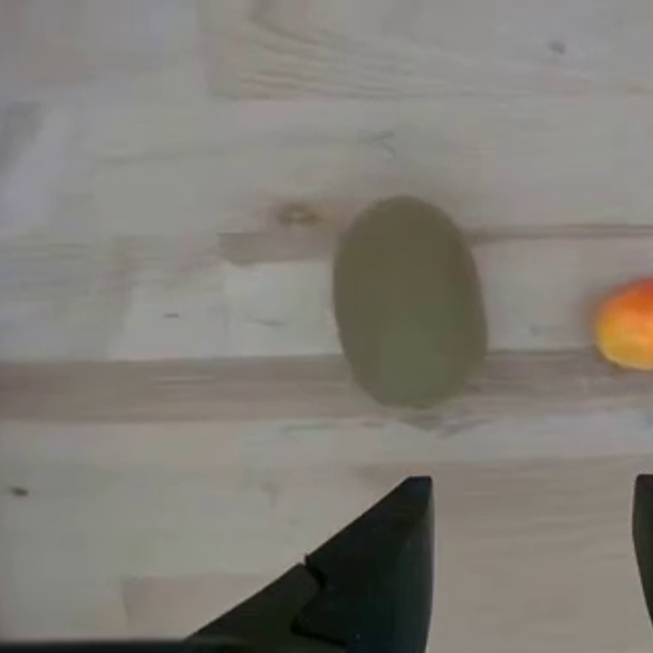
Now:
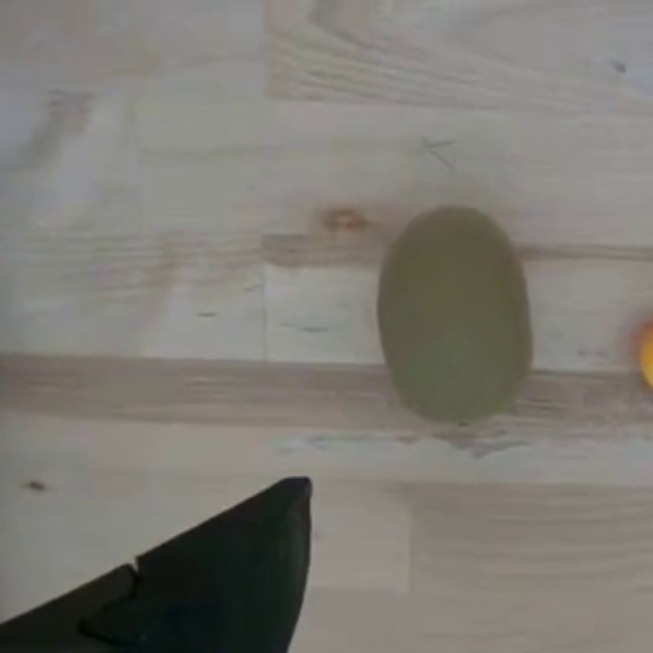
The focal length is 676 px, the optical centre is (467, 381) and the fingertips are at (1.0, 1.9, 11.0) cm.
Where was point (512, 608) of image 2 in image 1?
[488, 581]
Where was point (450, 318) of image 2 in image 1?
[399, 307]
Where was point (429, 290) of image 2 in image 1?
[377, 281]
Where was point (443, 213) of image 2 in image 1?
[390, 204]
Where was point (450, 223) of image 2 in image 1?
[396, 214]
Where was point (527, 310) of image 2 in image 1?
[479, 294]
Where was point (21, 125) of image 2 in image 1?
out of view
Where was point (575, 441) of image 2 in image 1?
[537, 417]
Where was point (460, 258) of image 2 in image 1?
[408, 248]
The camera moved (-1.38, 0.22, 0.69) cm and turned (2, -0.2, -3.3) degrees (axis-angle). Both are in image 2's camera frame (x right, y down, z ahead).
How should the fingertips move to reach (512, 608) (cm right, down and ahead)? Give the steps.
Same point in image 1: (488, 581)
Lens distortion: small
Corrected for the turn = (488, 581) rotated by (-2, 0.2, 3.3) degrees = (478, 608)
Disparity in x = 478 − 512 = -34 px
Pixels from centre = 478 − 467 = 11 px
Depth = (focal length × move right − pixels from centre × move ahead) / disparity = (676 × (-1.38) − 11 × 0.69) / (-34) = (-932.88 − 7.59) / (-34) = -940.47 / (-34) = 27.7 cm
Right of the camera = (x − centre x) × depth / focal length = (512 − 467) × 27.7 / 676 = 1.8 cm
Down from the camera = (y − centre y) × depth / focal length = (608 − 381) × 27.7 / 676 = 9.3 cm
From the fingertips = (right, down, depth) − fingertips = (1.8, 9.3, 27.7) − (1.0, 1.9, 11.0) = (0.8, 7.4, 16.7) cm
Between the fingers? no
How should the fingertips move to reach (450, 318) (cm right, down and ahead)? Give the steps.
Same point in image 1: (399, 307)
Lens distortion: small
Corrected for the turn = (399, 307) rotated by (-2, 0.2, 3.3) degrees = (405, 327)
Disparity in x = 405 − 450 = -45 px
Pixels from centre = 405 − 467 = -62 px
Depth = (focal length × move right − pixels from centre × move ahead) / disparity = (676 × (-1.38) − (-62) × 0.69) / (-45) = (-932.88 − (-42.78)) / (-45) = -890.1 / (-45) = 19.8 cm
Right of the camera = (x − centre x) × depth / focal length = (450 − 467) × 19.8 / 676 = -0.5 cm
Down from the camera = (y − centre y) × depth / focal length = (318 − 381) × 19.8 / 676 = -1.8 cm
From the fingertips = (right, down, depth) − fingertips = (-0.5, -1.8, 19.8) − (1.0, 1.9, 11.0) = (-1.5, -3.7, 8.8) cm
Between the fingers? no
